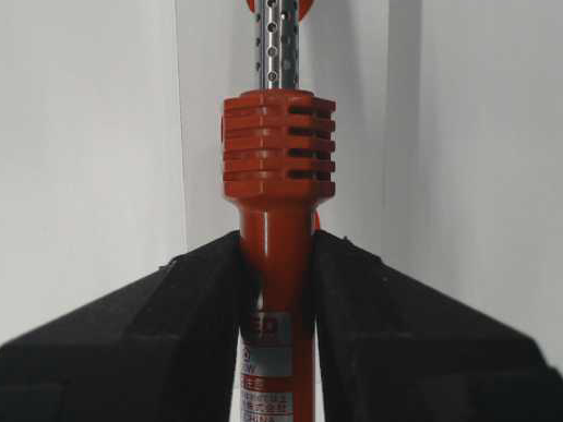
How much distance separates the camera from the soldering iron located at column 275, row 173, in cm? 14.2 cm
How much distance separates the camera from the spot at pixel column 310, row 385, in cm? 15.0 cm
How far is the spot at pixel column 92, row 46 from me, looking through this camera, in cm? 18.8 cm
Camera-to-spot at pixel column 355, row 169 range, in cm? 19.6 cm
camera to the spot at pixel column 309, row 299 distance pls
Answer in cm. 15.0 cm
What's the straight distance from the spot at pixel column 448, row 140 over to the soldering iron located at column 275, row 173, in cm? 7.7 cm
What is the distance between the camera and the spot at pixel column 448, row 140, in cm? 20.1 cm
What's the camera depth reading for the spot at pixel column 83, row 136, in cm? 19.3 cm
